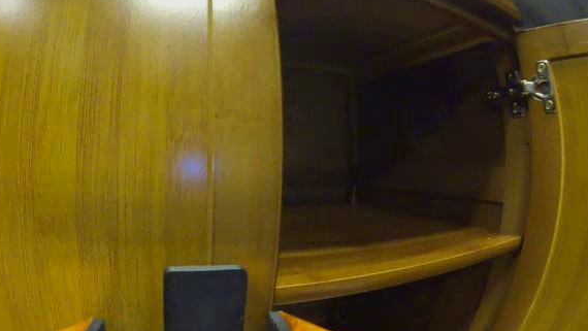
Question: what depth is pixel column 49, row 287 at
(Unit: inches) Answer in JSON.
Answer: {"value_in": 4.2}

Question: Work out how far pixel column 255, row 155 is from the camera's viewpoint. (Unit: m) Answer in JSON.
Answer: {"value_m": 0.146}

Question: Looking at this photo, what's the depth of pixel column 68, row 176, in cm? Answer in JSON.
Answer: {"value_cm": 11.3}

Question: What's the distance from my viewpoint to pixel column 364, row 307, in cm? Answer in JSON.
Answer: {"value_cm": 49.2}

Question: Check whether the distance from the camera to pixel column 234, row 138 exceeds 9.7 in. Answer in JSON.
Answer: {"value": false}

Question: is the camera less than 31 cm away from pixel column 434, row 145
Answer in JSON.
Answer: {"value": false}

